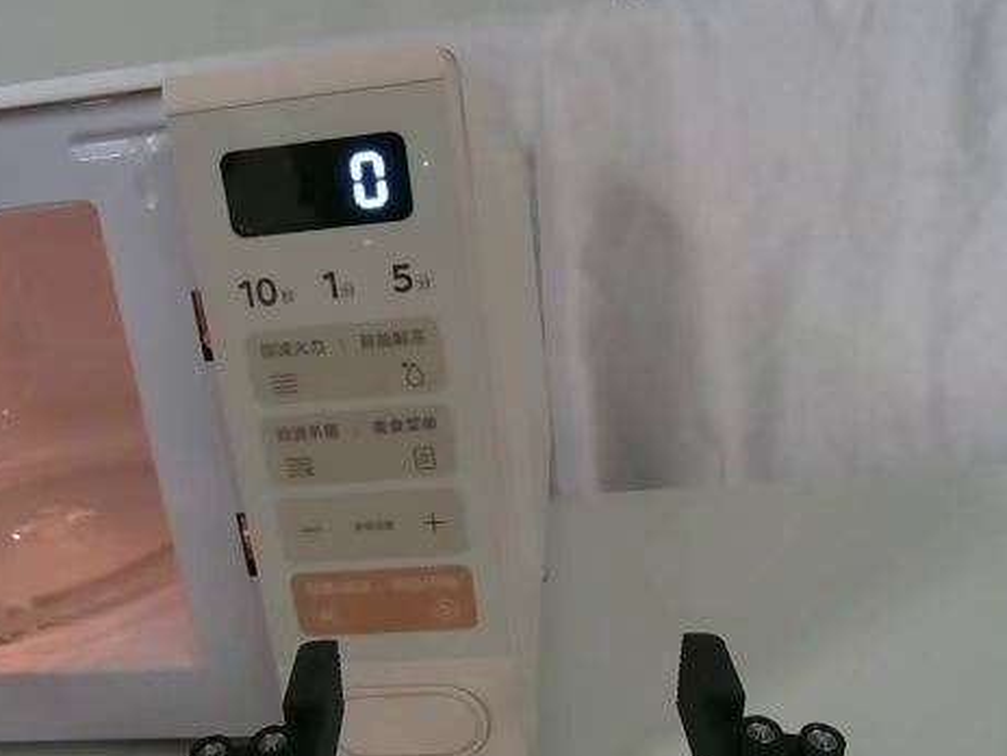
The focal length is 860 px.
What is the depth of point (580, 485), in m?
0.628
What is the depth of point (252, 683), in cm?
28.6
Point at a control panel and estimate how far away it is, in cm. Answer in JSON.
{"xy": [406, 720], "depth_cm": 28.4}
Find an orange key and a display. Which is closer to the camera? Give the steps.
Orange key: at (387, 605), depth ≈ 27.1 cm
Display: at (322, 185), depth ≈ 23.5 cm
Comparison: 23.5 < 27.1
Closer: display
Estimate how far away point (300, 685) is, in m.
0.160
